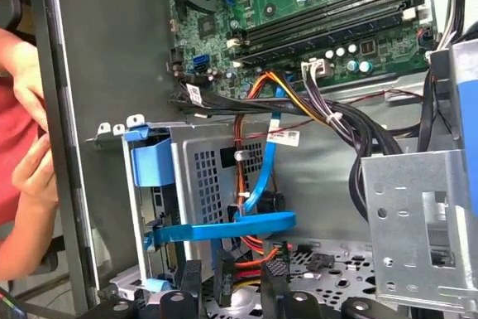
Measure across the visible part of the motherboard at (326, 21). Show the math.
True size ≈ 25.0 cm
Opposite edges: (170, 21), (434, 21)
Apparent size = 434 - 170 = 264 px
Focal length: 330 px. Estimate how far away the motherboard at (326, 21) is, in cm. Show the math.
Depth = focal length × true size / apparent size = 330 × 25.0 / 264 = 31.2 cm
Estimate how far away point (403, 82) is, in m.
0.252
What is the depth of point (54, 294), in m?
1.276
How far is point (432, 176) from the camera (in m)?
0.121
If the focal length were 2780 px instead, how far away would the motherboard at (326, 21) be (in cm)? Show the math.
Depth = focal length × true size / apparent size = 2780 × 25.0 / 264 = 263.3 cm
